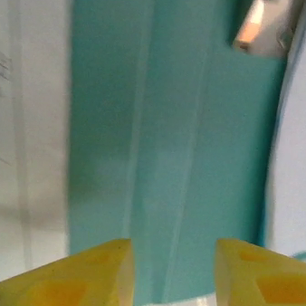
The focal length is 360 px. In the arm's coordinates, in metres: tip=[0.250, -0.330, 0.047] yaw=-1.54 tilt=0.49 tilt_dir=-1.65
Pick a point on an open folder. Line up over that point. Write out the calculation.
Open folder: pixel (167, 88)
Spot straight below the gripper: (136, 199)
Offset right in the picture ≈ 0.011 m
Offset up in the picture ≈ 0.037 m
Picture right, in the arm's axes = (cos(yaw), sin(yaw)) = (cos(-1.54), sin(-1.54)) = (0.031, -1.000)
Picture up, in the arm's axes = (-sin(yaw), cos(yaw)) = (1.000, 0.031)
Move = offset right × picture right + offset up × picture up = 0.011 × (0.031, -1.000) + 0.037 × (1.000, 0.031) = (0.037, -0.010) m
Goal = tip + move = (0.250, -0.330) + (0.037, -0.010) = (0.287, -0.340) m
Distance to move = √(0.037² + (-0.010)²) = 0.038 m
Already lined up (within 0.02 m)? 0.038 ≥ 0.02, so no
